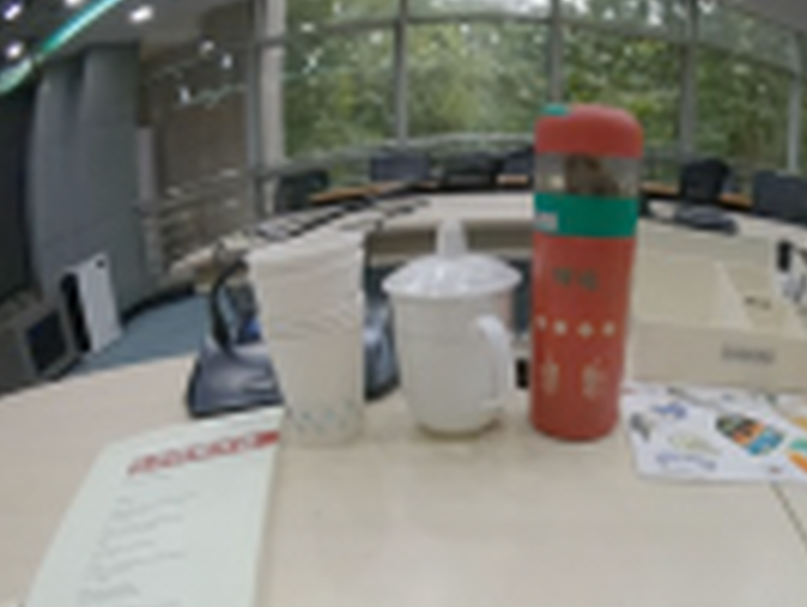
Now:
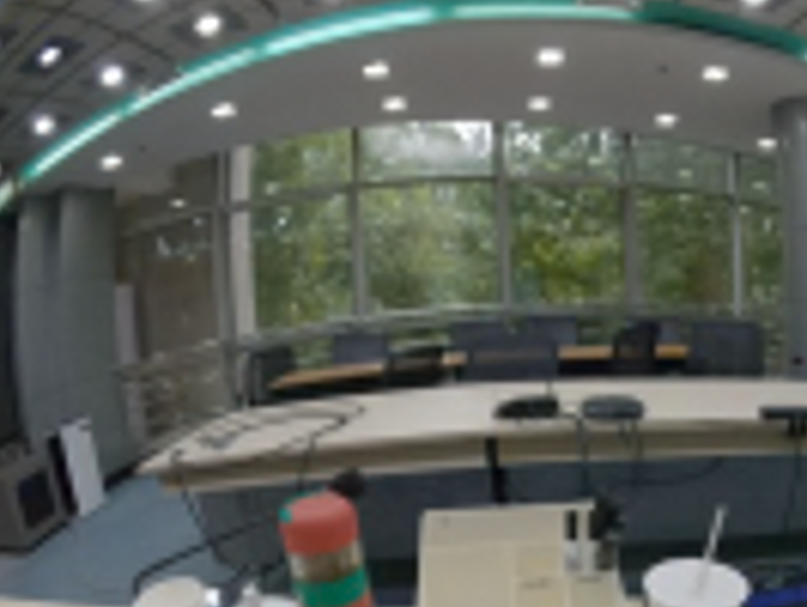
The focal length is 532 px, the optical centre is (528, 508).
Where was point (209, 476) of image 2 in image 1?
hidden
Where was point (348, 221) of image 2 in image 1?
[391, 56]
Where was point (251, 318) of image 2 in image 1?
[281, 147]
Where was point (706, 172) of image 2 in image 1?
[768, 48]
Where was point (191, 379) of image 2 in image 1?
[213, 209]
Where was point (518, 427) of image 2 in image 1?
hidden
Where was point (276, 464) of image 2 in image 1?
hidden
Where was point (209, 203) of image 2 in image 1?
[243, 40]
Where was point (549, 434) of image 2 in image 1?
hidden
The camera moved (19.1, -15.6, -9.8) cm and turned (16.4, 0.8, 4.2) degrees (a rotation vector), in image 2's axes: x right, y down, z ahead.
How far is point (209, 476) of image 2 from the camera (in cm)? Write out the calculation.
In image 1: hidden, so can't triangulate
Estimated depth: about 155.7 cm
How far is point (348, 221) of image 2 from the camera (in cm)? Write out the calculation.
In image 1: (391, 56)
Lens distortion: too large to triangulate
Estimated depth: about 439.0 cm
